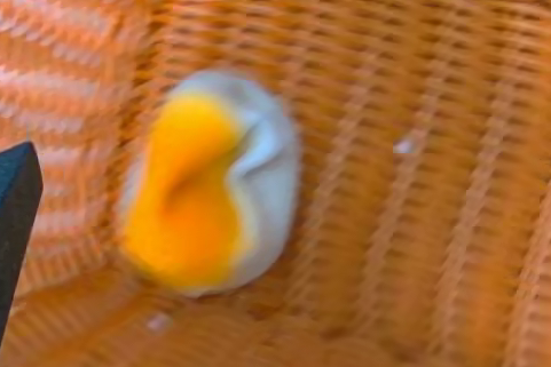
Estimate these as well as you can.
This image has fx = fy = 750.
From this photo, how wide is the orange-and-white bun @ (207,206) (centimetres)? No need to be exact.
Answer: ~5 centimetres
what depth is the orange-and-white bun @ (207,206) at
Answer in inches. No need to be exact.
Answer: ~9 inches
